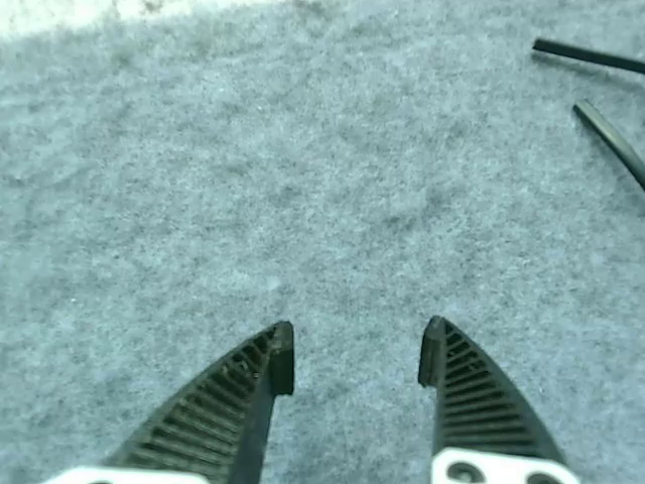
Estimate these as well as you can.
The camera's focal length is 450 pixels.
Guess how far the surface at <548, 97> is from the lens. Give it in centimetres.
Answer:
Approximately 17.0 cm.
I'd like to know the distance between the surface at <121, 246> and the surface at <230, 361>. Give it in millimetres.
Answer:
approx 75 mm
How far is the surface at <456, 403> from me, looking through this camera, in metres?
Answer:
0.093 m from the camera.
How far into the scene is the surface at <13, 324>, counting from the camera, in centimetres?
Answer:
It's roughly 15.0 cm from the lens.
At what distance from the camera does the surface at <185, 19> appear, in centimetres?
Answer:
Roughly 17.6 cm.
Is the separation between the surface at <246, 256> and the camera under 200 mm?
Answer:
yes
